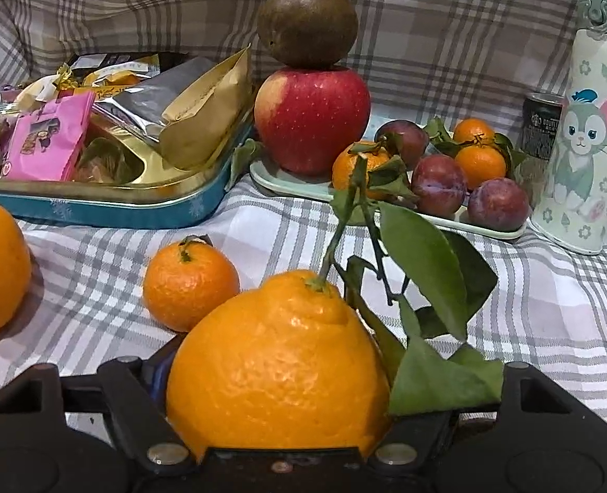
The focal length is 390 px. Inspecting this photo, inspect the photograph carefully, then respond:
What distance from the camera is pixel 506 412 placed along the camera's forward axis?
64 millimetres

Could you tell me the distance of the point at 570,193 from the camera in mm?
214

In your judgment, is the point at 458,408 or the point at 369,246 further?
the point at 369,246

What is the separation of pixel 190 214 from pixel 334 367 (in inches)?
5.93

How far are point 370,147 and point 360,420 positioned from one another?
177 mm

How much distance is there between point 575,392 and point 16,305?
10.70 inches

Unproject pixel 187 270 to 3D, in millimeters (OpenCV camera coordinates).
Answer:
(-47, 10, 154)

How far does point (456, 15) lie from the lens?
0.243 metres

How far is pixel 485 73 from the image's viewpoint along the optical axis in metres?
0.276

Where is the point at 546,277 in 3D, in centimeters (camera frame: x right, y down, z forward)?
(14.3, 1.8, 19.7)

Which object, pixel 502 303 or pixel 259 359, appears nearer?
pixel 259 359

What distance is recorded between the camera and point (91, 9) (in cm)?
27.7

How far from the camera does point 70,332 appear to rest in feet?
0.509

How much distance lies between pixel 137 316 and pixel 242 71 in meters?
0.185

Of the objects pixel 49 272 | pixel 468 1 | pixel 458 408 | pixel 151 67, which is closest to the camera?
pixel 458 408

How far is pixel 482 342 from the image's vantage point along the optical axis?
0.167 m

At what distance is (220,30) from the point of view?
317 millimetres

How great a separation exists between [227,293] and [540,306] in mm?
164

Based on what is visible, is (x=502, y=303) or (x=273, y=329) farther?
(x=502, y=303)

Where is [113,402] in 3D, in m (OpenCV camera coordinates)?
(-0.038, 0.032, 0.068)

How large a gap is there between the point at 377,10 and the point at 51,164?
0.259m

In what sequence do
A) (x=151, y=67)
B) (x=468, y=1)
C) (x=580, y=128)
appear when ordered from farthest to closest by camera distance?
(x=151, y=67)
(x=468, y=1)
(x=580, y=128)

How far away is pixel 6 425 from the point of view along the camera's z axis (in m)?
0.050
